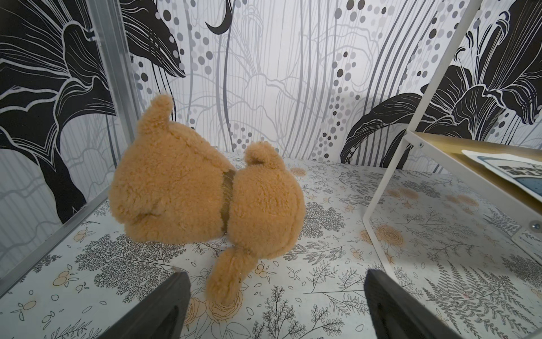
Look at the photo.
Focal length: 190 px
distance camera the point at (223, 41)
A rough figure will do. About 16 in.
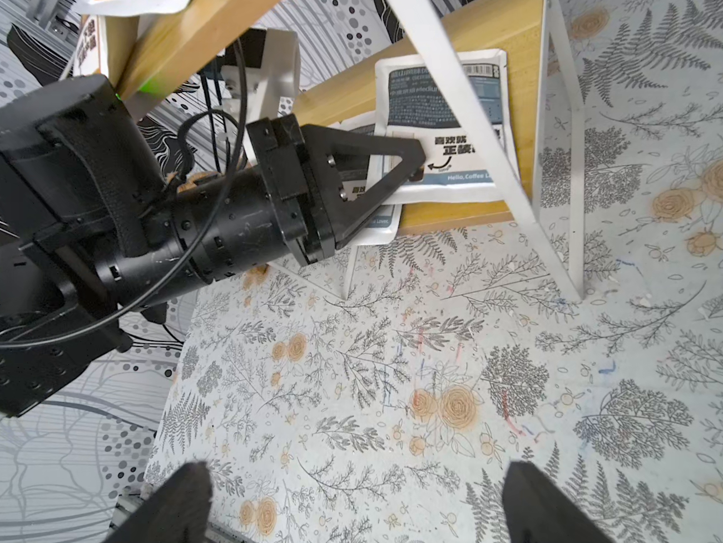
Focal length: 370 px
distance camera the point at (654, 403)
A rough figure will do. About 11 in.
